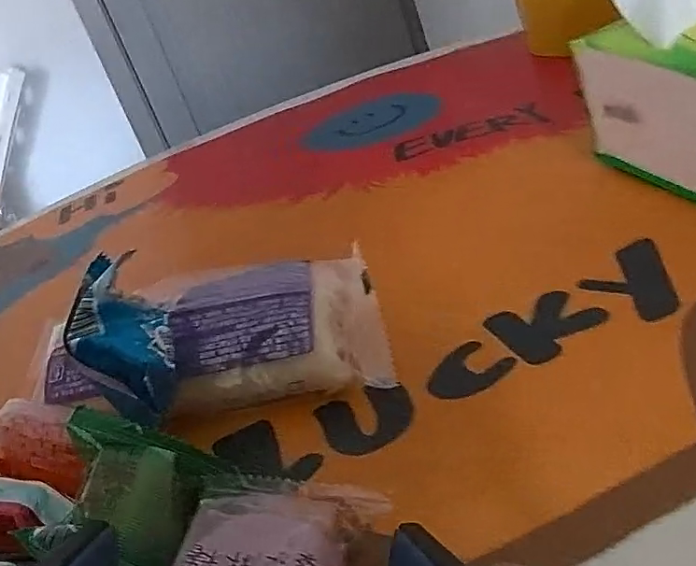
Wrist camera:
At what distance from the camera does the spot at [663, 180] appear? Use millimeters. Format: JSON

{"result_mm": 272}

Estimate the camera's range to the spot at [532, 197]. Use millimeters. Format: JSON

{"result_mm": 302}

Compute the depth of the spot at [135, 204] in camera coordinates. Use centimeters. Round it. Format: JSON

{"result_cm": 46}

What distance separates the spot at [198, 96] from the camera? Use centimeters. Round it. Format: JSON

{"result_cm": 187}

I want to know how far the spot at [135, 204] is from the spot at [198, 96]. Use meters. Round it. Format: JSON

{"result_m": 1.51}

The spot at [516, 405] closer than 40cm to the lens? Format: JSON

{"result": true}

